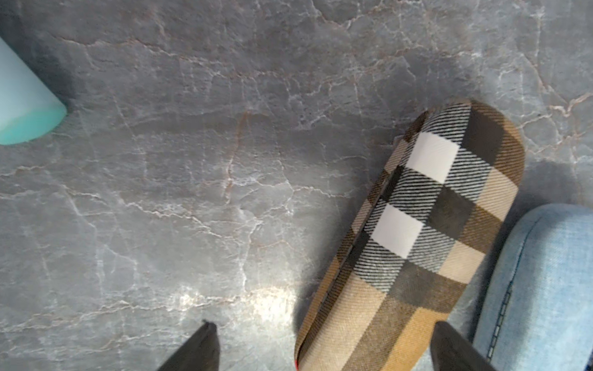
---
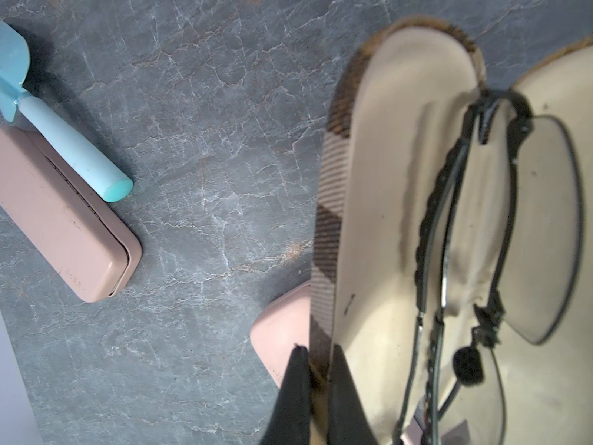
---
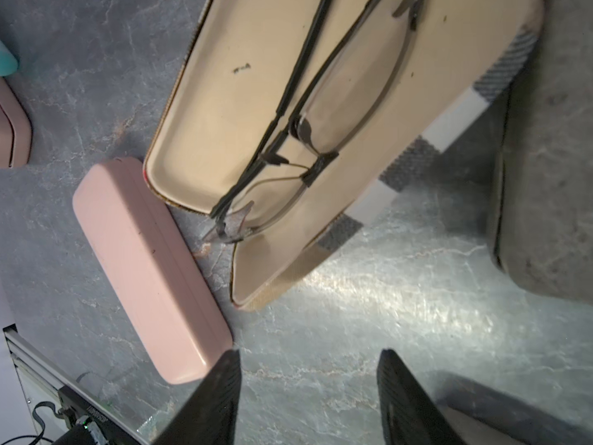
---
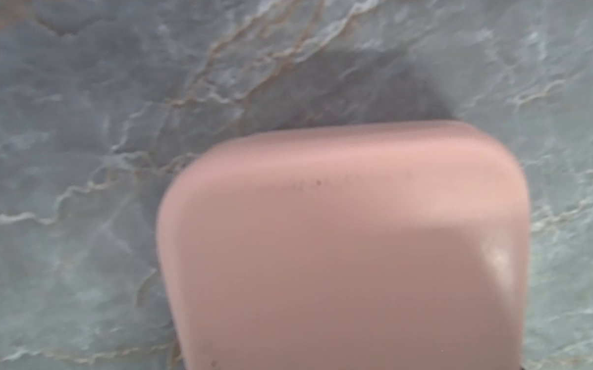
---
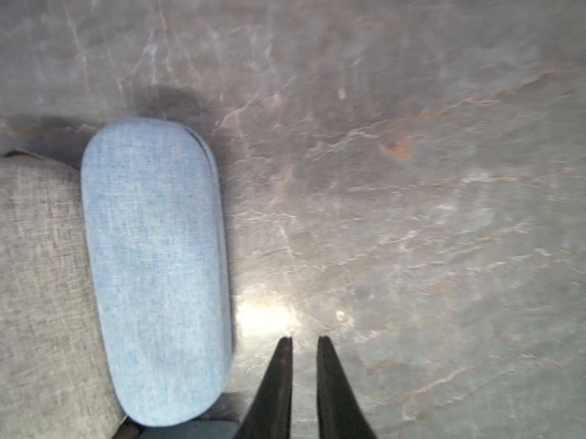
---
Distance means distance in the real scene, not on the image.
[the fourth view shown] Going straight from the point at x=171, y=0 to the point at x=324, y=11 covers 3.3 cm.
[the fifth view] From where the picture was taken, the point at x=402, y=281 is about 17.6 cm away.
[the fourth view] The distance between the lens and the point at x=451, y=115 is 7.8 cm.
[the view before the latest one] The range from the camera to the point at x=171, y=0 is 7.9 cm.
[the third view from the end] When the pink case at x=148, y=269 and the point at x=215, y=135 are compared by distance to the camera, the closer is the point at x=215, y=135.
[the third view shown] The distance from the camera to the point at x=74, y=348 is 38.7 cm.
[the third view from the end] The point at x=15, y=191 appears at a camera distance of 34.6 cm.
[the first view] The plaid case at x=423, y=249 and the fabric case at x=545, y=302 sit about 7.9 cm from each other.
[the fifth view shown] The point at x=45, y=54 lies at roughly 13.6 cm from the camera.
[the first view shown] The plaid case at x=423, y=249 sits 10.9 cm from the camera.
